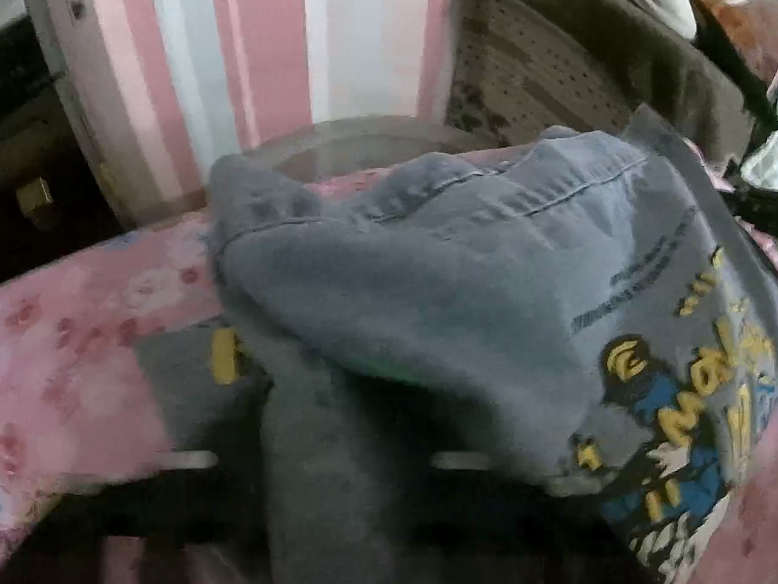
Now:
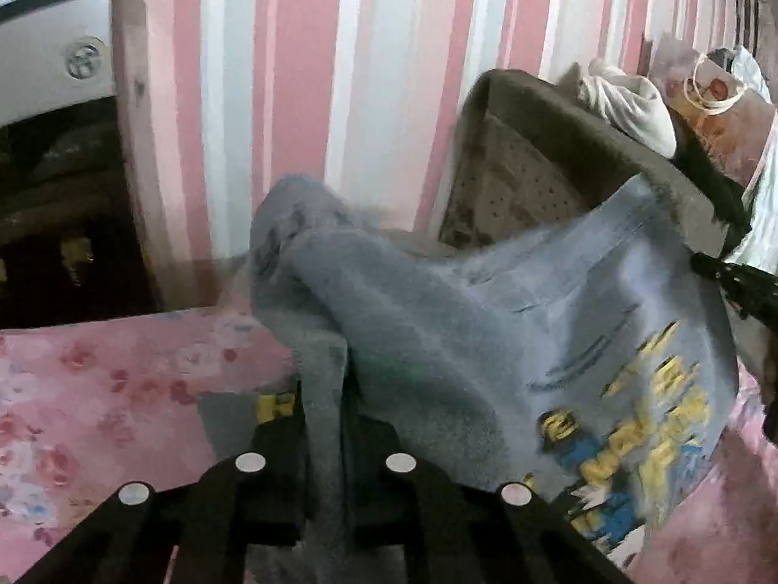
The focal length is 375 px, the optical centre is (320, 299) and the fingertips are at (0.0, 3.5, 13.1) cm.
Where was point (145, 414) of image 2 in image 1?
[93, 370]
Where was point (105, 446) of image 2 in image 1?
[53, 419]
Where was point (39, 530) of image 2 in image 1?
[0, 533]
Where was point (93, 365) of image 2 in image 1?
[37, 319]
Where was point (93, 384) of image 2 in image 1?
[39, 342]
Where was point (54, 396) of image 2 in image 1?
[2, 367]
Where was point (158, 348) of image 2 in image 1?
[106, 282]
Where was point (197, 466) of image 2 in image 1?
[150, 428]
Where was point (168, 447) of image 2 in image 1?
[118, 409]
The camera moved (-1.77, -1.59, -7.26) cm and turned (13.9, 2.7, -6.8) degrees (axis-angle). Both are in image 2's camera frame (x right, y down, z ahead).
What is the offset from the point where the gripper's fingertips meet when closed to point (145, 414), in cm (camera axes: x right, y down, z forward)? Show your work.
Match in image 1: (93, 370)
Lens distortion: too large to triangulate
Depth by eye ≈ 22.6 cm
Right of the camera ≈ -11.9 cm
Down from the camera ≈ 7.8 cm
Offset = (right, down, depth) - fingertips = (-11.9, 7.8, 22.6) - (0.0, 3.5, 13.1) = (-11.9, 4.3, 9.5) cm
Is that point where the fingertips would close? no
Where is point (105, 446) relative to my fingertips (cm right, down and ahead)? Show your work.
Match in image 1: (53, 419)
Lens distortion: too large to triangulate
Depth by eye ≈ 20.3 cm
Right of the camera ≈ -14.1 cm
Down from the camera ≈ 9.7 cm
Offset = (right, down, depth) - fingertips = (-14.1, 9.7, 20.3) - (0.0, 3.5, 13.1) = (-14.1, 6.2, 7.2) cm
Is that point where the fingertips would close? no
